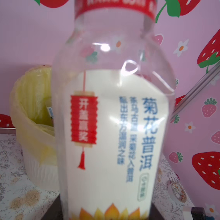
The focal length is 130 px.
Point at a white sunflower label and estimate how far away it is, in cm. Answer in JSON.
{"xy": [111, 120], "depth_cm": 4.8}
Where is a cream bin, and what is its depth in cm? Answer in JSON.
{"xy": [35, 171], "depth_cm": 36.1}
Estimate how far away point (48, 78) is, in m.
0.382
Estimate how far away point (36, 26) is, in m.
0.340
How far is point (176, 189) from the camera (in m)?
0.659
